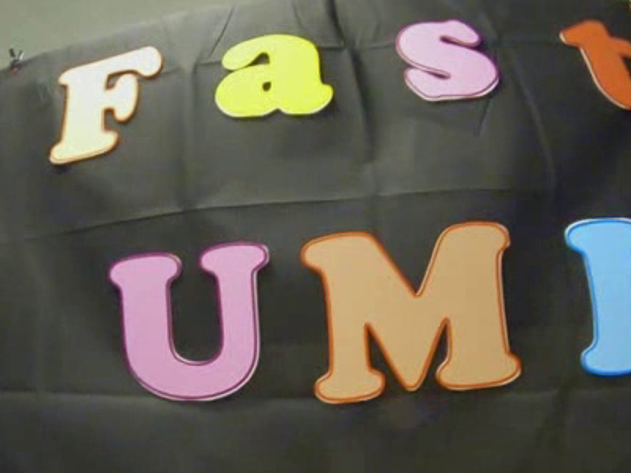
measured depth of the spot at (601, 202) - 0.772 meters
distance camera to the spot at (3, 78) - 1.079 meters
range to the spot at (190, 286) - 0.836 meters
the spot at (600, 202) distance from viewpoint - 0.772 meters
